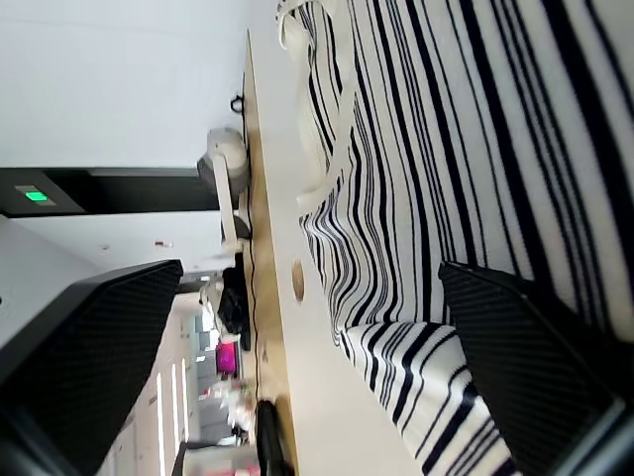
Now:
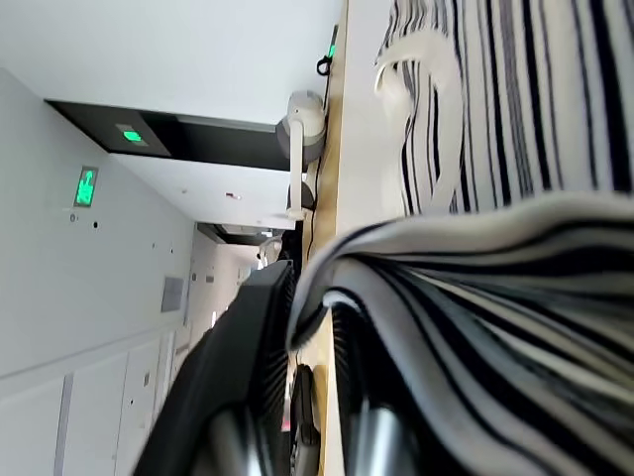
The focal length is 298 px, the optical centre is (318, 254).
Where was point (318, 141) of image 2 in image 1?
[243, 172]
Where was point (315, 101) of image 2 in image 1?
[234, 136]
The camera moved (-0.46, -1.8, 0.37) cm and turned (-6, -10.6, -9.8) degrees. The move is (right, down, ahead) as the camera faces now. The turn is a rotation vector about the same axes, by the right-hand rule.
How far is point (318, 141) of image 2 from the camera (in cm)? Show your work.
In image 1: (243, 172)
Lens distortion: small
Without the rotation = (243, 172) rotated by (6, 10.6, 9.8) degrees = (316, 133)
Parallax in y = 133 - 141 = -8 px, too small to triangulate
Depth by eye ≈ 62.2 cm
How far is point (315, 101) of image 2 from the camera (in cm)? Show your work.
In image 1: (234, 136)
Lens distortion: small
Without the rotation = (234, 136) rotated by (6, 10.6, 9.8) degrees = (312, 94)
Parallax in y = 94 - 101 = -7 px, too small to triangulate
Depth by eye ≈ 59.5 cm
